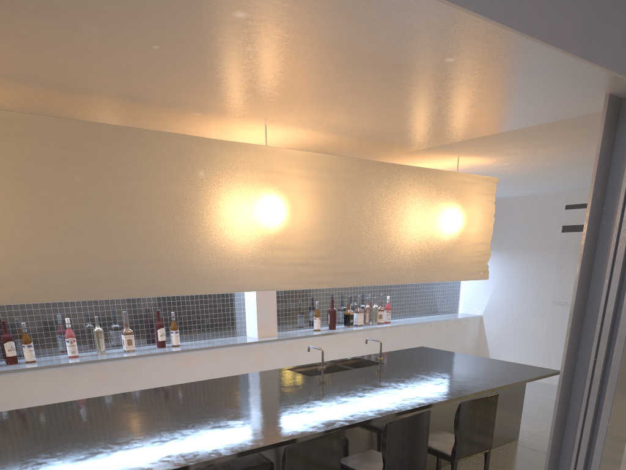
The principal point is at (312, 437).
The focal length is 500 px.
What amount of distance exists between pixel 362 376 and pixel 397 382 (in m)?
0.17

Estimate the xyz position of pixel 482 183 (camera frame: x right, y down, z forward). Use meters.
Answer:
(0.71, -1.06, 2.10)

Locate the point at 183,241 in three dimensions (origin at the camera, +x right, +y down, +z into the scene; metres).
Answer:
(-0.37, -0.56, 1.43)

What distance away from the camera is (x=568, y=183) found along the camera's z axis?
2796mm

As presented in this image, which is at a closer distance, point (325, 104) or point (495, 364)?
point (325, 104)

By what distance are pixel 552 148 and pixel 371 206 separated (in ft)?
2.40

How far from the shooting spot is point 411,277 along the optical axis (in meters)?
2.00

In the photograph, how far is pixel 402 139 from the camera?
5.64ft

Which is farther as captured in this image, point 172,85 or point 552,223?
point 552,223

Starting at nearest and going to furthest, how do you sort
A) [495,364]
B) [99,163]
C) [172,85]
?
[172,85] → [99,163] → [495,364]

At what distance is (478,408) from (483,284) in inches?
97.3

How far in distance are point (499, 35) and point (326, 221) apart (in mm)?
844

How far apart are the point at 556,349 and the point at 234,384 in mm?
2457

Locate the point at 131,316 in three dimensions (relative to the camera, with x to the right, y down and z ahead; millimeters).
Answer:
(-907, -604, 2507)

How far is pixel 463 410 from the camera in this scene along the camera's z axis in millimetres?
1619

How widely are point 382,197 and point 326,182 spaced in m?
0.26

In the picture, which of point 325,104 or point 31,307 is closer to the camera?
point 325,104

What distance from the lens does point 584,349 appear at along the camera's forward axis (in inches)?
58.2

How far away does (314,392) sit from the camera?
1.90 meters

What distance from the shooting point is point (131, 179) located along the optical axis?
1307 mm

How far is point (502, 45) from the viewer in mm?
949

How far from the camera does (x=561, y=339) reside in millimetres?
3388

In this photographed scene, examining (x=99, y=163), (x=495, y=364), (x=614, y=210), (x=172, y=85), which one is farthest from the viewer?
(x=495, y=364)
